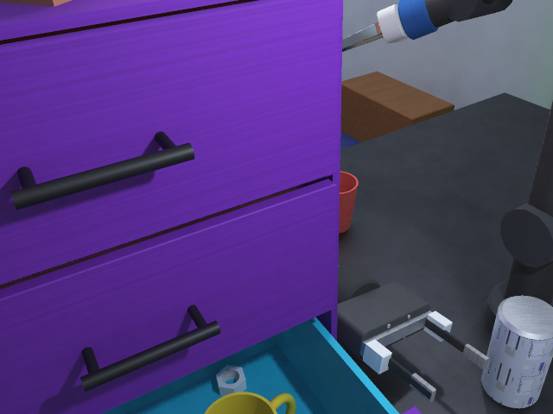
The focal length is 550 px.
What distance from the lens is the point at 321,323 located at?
23.65 inches

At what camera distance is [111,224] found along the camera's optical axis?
0.383m

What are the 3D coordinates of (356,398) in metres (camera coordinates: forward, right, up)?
(0.546, 0.079, -0.189)

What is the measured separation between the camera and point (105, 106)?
0.342 metres

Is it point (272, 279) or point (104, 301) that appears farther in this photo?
point (272, 279)

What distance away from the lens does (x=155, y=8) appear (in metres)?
0.340

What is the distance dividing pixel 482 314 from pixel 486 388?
0.135m

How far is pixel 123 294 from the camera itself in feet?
1.364

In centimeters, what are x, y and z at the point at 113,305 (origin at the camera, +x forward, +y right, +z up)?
(41.6, -12.1, -7.4)

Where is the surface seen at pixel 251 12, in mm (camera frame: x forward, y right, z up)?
(358, -16, 126)

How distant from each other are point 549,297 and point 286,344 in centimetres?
33.5

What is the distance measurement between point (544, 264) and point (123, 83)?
1.674 feet

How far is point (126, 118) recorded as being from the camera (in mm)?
352

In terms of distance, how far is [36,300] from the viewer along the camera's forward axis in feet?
1.256

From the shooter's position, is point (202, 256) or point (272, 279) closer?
point (202, 256)

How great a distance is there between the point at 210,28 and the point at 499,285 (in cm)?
57.6

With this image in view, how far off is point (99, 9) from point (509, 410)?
595 mm

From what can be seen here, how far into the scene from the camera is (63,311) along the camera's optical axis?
398mm

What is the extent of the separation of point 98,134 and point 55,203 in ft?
0.174

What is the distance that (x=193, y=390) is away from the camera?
667 millimetres
